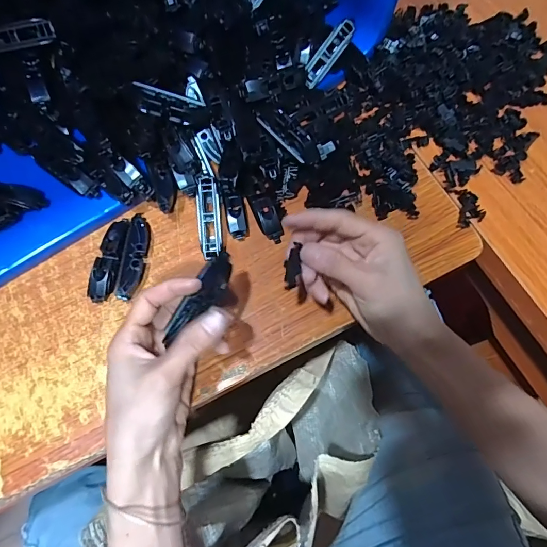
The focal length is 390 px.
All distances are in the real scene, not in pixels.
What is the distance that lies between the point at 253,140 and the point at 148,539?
30.8 centimetres

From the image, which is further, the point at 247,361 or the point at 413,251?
the point at 413,251

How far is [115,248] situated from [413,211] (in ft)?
0.908

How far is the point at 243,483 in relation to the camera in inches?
18.86

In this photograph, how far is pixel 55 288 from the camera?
1.123ft

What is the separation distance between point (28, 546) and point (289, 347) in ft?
1.286

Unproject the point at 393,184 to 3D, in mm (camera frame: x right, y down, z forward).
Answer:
(113, -85, 369)

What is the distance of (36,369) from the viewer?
0.315 meters

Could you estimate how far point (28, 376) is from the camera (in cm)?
31.4

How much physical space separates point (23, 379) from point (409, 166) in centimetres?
39.6

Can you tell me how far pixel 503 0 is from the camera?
0.484 meters

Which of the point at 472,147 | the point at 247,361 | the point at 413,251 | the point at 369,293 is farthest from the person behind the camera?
the point at 472,147

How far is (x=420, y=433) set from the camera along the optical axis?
1.437 feet

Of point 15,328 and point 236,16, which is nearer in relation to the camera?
point 15,328

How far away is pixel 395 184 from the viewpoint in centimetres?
36.8

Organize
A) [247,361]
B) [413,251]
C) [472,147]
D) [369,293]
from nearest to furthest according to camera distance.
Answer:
1. [369,293]
2. [247,361]
3. [413,251]
4. [472,147]

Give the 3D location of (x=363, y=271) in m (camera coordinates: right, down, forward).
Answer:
(0.061, -0.001, 0.266)

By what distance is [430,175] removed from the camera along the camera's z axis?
0.394 meters

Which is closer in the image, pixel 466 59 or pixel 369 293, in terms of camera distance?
pixel 369 293

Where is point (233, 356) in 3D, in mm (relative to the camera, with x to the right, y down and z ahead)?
(-34, 70, 326)

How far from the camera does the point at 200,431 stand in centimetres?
53.8

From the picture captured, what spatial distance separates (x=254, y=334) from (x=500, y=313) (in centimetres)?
28.5

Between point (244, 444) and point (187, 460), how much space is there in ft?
0.200
